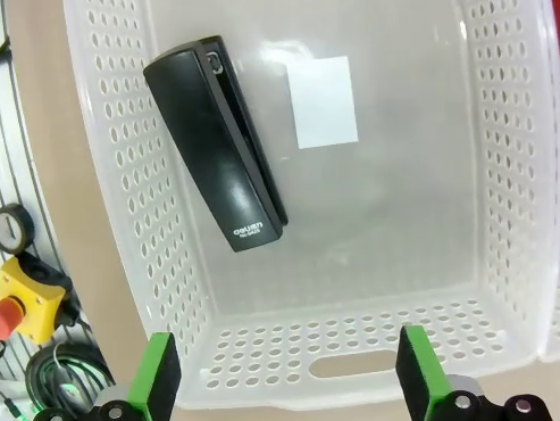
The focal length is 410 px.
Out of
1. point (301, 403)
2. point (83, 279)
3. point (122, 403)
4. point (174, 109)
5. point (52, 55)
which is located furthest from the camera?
point (83, 279)

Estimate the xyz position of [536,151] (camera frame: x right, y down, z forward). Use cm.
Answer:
(12.4, -2.9, 17.2)

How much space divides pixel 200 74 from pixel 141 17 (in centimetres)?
8.3

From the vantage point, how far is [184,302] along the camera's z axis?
24.1cm

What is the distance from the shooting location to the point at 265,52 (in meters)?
0.227

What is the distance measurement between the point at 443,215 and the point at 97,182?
0.228 m

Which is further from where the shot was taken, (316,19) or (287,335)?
(287,335)

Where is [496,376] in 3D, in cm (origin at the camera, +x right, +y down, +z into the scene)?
(17.7, 13.3, 28.5)

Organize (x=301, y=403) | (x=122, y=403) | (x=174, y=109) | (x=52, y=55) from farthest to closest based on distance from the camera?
(x=52, y=55) → (x=301, y=403) → (x=174, y=109) → (x=122, y=403)

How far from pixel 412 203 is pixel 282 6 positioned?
14.2 centimetres

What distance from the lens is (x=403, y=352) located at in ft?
0.415

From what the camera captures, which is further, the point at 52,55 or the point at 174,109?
the point at 52,55

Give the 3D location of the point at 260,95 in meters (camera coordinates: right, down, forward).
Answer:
(-0.011, -0.067, 0.235)

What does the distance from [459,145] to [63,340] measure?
0.501 metres

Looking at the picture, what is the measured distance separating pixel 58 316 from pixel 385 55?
1.415ft

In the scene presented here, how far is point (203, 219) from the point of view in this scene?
0.857 ft

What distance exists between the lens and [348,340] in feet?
0.789

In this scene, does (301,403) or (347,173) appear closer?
(301,403)

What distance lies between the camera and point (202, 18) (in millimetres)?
223

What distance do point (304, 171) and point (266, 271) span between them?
0.233ft

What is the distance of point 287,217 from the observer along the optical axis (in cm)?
25.6

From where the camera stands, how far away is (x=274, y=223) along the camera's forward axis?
0.726ft

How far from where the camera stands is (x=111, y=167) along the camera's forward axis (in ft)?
0.605
